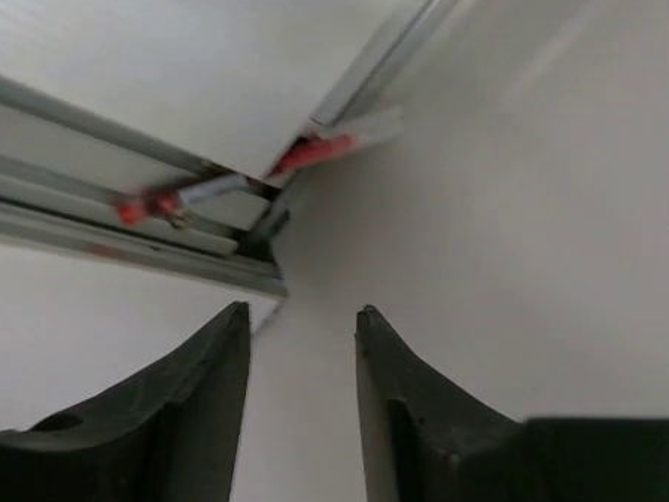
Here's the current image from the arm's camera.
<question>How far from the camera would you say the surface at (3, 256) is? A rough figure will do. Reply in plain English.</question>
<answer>Estimated at 22 centimeters.</answer>
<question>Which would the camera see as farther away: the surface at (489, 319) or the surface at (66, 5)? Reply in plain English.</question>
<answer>The surface at (489, 319) is the more distant one.</answer>
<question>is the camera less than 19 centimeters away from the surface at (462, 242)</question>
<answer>no</answer>
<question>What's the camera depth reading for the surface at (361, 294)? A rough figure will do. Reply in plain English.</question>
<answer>28 centimeters.</answer>
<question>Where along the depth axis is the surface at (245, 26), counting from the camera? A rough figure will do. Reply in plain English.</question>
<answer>Its depth is about 20 centimeters.</answer>
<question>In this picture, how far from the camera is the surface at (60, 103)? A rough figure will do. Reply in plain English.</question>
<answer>The camera is 21 centimeters from the surface at (60, 103).</answer>
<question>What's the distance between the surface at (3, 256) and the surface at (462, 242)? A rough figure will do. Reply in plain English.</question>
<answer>About 19 centimeters, straight-line.</answer>
